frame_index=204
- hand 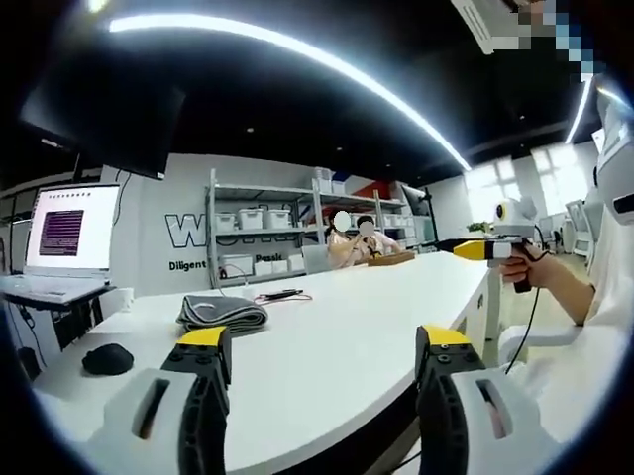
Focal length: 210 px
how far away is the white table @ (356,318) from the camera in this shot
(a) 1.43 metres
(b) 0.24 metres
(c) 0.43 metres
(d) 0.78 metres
(c)

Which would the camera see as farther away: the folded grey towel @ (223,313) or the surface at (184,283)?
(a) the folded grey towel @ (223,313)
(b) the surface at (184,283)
(b)

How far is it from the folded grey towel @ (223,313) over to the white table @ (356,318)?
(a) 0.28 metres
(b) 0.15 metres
(a)

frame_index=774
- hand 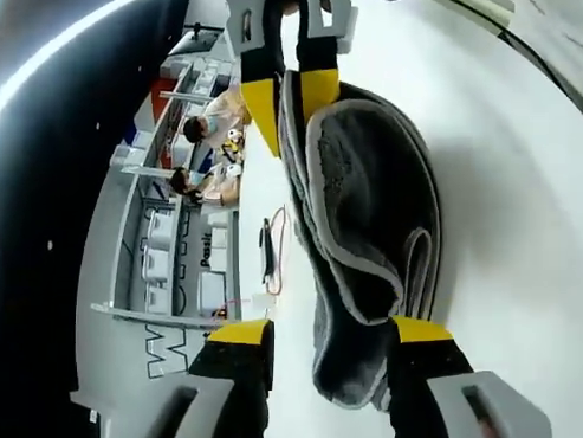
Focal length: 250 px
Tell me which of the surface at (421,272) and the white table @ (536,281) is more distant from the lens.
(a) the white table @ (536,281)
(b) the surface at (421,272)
(b)

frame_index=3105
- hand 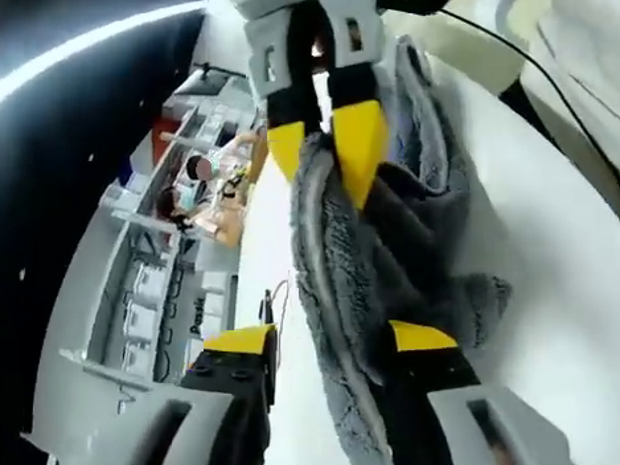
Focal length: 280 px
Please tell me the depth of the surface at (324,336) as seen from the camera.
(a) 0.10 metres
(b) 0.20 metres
(a)

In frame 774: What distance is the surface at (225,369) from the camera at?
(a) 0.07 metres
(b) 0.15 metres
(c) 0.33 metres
(a)

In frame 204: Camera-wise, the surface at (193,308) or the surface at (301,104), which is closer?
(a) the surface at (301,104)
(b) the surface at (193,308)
(b)

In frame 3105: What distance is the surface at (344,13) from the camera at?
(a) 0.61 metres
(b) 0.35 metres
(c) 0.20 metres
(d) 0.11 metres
(d)

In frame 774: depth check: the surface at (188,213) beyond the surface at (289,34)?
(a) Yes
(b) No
(a)

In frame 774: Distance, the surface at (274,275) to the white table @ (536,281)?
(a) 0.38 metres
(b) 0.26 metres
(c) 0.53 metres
(c)

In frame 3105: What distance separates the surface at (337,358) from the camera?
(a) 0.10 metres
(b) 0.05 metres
(a)

